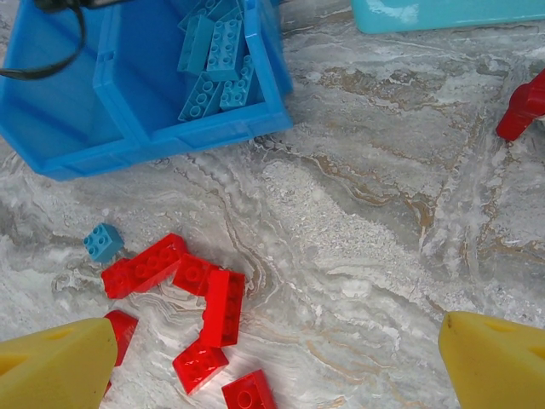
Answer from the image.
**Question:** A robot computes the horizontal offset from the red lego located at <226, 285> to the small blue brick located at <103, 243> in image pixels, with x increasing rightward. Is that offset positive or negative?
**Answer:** Negative

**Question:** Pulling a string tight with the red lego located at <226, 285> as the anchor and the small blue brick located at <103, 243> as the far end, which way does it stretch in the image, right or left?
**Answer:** Left

